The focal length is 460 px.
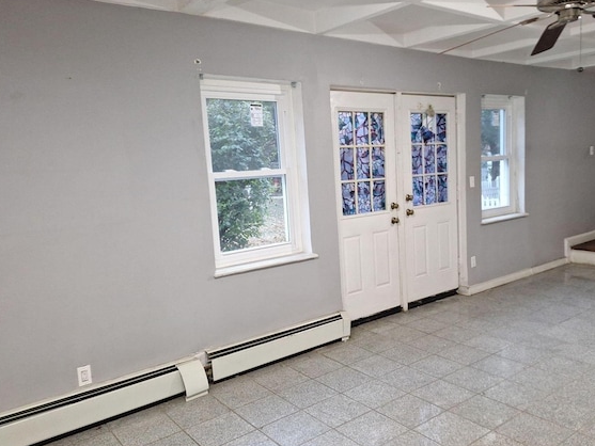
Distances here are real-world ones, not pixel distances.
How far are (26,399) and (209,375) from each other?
1057 millimetres

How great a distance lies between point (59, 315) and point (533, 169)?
16.8ft

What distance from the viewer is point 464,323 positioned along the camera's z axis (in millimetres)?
3981

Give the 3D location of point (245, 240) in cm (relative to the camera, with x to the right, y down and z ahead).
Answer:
(-39, 13, 343)

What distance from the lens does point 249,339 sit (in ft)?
10.7

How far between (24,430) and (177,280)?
43.9 inches

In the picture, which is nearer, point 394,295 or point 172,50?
point 172,50

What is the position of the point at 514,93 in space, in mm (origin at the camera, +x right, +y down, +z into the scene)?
(2405, -1440, 5075)

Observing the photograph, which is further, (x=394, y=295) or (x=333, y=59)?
(x=394, y=295)

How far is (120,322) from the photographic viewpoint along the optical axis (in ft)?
9.09

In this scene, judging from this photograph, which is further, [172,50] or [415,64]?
[415,64]

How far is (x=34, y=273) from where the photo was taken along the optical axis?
249 cm

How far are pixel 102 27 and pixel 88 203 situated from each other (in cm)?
100

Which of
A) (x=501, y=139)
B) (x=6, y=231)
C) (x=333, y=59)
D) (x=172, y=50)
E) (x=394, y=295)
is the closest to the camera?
(x=6, y=231)

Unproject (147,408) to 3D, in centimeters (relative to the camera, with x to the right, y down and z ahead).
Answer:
(-91, 113, 282)

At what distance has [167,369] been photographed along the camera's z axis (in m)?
2.89

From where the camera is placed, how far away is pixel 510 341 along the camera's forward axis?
140 inches

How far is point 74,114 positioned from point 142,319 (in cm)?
127

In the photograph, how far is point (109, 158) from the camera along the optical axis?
2677 mm

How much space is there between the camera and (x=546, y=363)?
3.16m

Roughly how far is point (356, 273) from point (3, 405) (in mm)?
2639

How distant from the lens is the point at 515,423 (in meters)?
2.47

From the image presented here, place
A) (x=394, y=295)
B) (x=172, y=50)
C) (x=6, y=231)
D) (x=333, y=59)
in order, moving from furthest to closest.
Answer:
(x=394, y=295)
(x=333, y=59)
(x=172, y=50)
(x=6, y=231)
